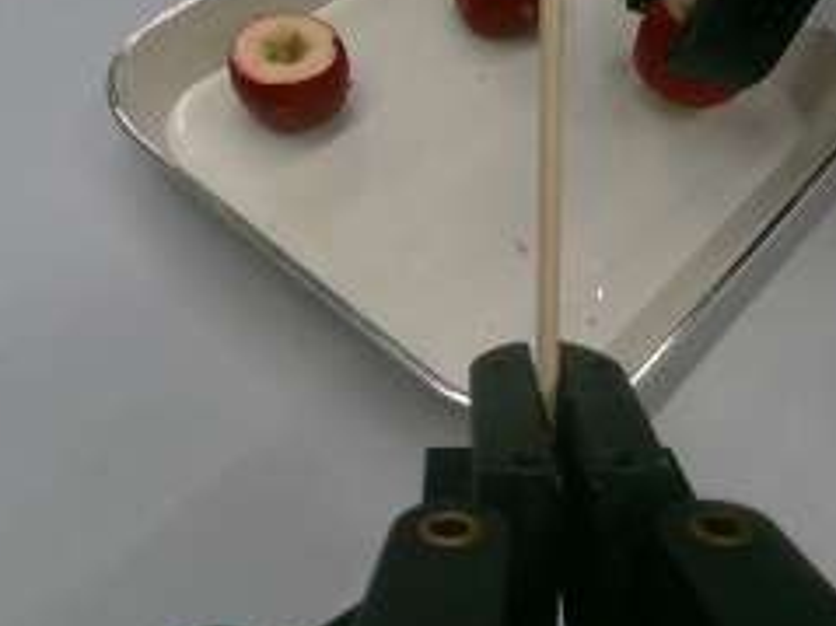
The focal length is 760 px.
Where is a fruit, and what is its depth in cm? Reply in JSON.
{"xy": [285, 57], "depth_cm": 19.1}
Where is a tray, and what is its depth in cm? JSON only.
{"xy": [383, 201], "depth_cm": 18.4}
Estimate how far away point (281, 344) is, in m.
0.17
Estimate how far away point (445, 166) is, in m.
0.19
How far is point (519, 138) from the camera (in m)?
0.20
